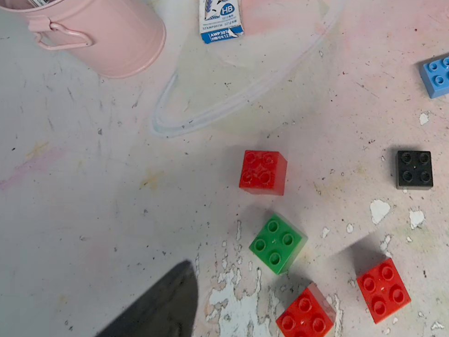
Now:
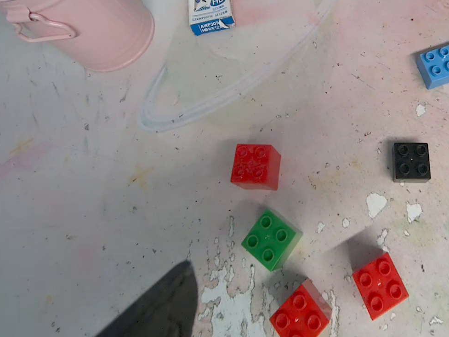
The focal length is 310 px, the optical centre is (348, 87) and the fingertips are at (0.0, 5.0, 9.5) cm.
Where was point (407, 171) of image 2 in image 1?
[410, 179]
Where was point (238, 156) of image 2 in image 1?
[246, 162]
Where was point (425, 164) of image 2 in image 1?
[428, 172]
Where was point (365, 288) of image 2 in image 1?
[368, 292]
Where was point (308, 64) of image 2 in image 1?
[314, 72]
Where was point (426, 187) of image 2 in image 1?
[429, 194]
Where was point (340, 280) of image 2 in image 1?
[344, 284]
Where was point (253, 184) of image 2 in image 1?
[261, 189]
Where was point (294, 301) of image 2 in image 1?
[299, 304]
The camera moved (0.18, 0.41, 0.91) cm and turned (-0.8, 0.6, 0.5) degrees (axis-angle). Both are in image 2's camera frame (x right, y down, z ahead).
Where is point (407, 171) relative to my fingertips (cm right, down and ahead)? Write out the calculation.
In image 1: (410, 179)
Lens distortion: small
Corrected for the turn = (410, 179) rotated by (0.8, -0.6, -0.5) degrees = (407, 174)
Disparity in y = 174 − 171 = 3 px, too small to triangulate
Depth by eye ≈ 27.7 cm
Right of the camera ≈ 5.3 cm
Down from the camera ≈ 7.0 cm
Offset = (right, down, depth) − fingertips = (5.3, 7.0, 27.7) − (0.0, 5.0, 9.5) = (5.3, 2.0, 18.2) cm
Would closing now pinch that exact spot? no
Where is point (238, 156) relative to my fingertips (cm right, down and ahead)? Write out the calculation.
In image 1: (246, 162)
Lens distortion: small
Corrected for the turn = (246, 162) rotated by (0.8, -0.6, -0.5) degrees = (243, 159)
Disparity in x = 243 − 238 = 5 px, too small to triangulate
Depth by eye ≈ 27.0 cm
Right of the camera ≈ -9.6 cm
Down from the camera ≈ 5.6 cm
Offset = (right, down, depth) − fingertips = (-9.6, 5.6, 27.0) − (0.0, 5.0, 9.5) = (-9.6, 0.6, 17.5) cm
Would closing now pinch that exact spot? no
